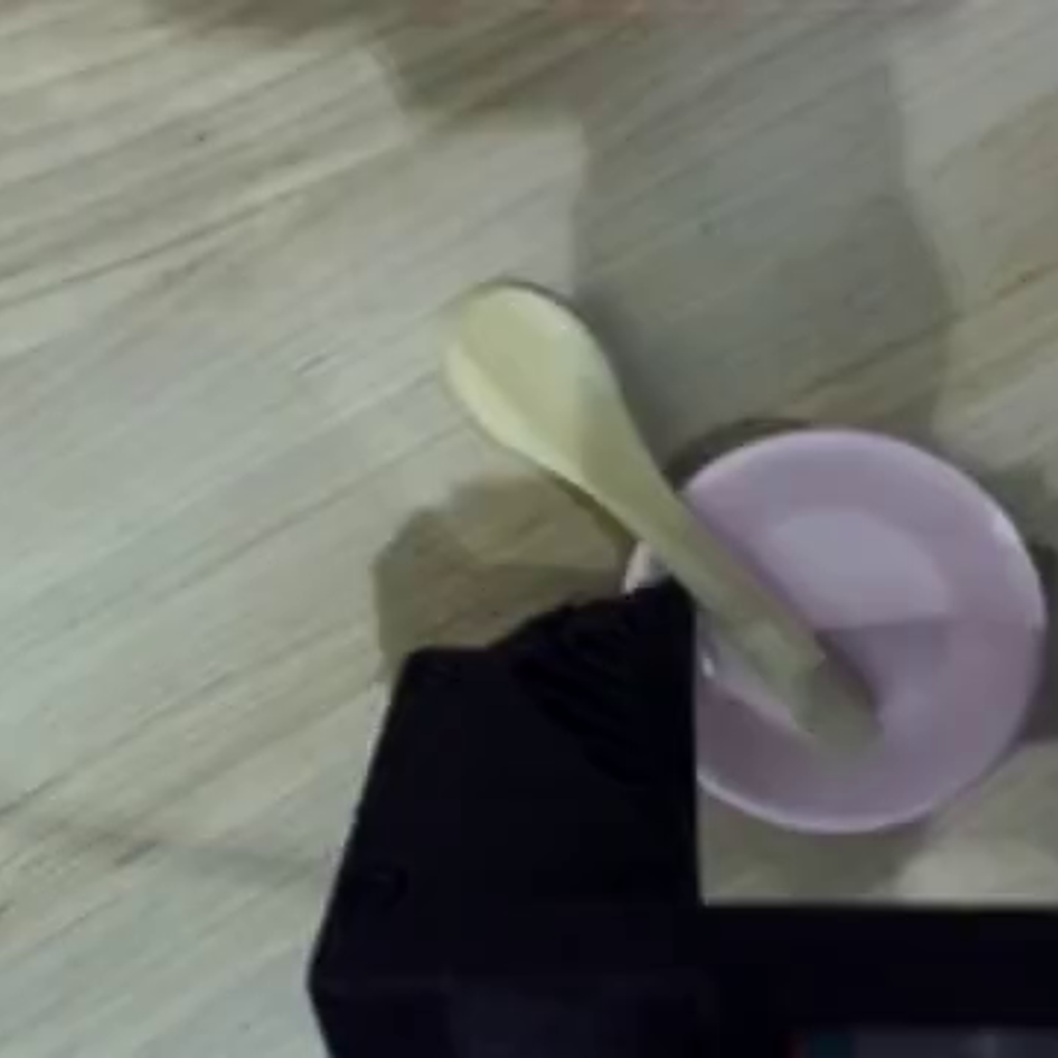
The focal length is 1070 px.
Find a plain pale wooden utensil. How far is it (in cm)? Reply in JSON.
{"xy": [530, 368], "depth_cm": 19.5}
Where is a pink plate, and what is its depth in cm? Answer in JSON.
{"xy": [856, 518], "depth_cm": 20.6}
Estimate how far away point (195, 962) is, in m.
0.213
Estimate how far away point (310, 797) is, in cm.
20.9
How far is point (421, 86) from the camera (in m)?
0.178
